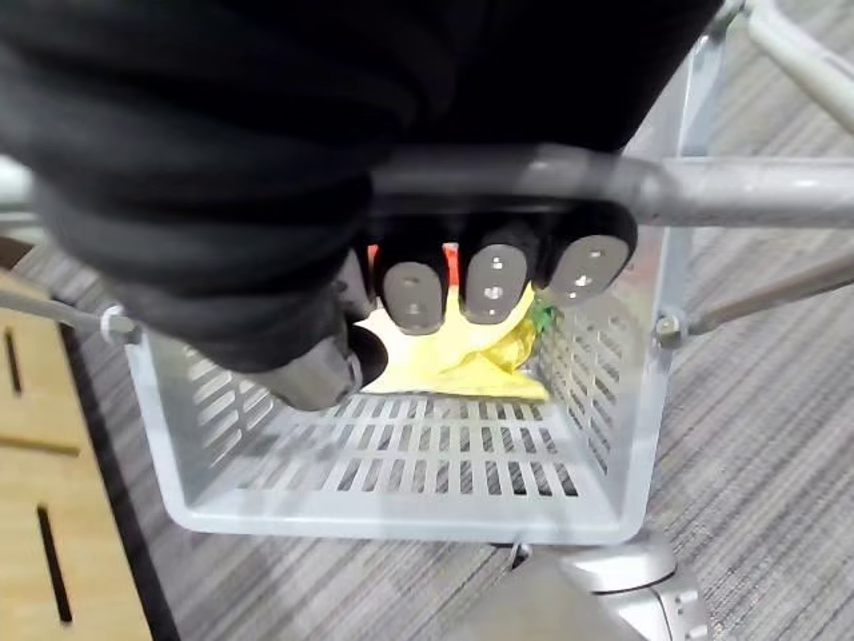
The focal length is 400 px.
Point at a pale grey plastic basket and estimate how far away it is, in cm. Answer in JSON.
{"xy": [402, 466], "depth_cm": 27.8}
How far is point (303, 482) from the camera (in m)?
0.261
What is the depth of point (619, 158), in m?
0.073
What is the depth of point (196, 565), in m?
0.692
